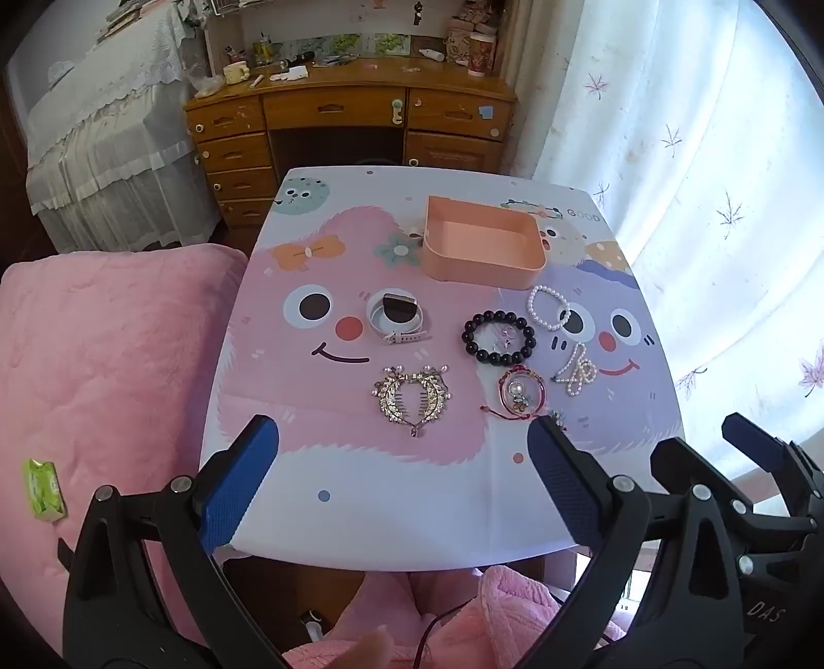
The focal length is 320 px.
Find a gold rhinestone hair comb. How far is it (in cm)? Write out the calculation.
Location: (433, 389)
Edges: (392, 422), (429, 365)
Apparent span = sqrt((429 - 392)^2 + (422 - 365)^2) = 68 px
Real span: about 8.0 cm
Distance = focal length * real span / apparent span = 320 * 8.0 / 68 = 37.6 cm
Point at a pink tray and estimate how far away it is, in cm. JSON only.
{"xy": [473, 242], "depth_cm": 48.2}
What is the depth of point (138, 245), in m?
1.203
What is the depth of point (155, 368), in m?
0.483
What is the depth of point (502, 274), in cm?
41.4
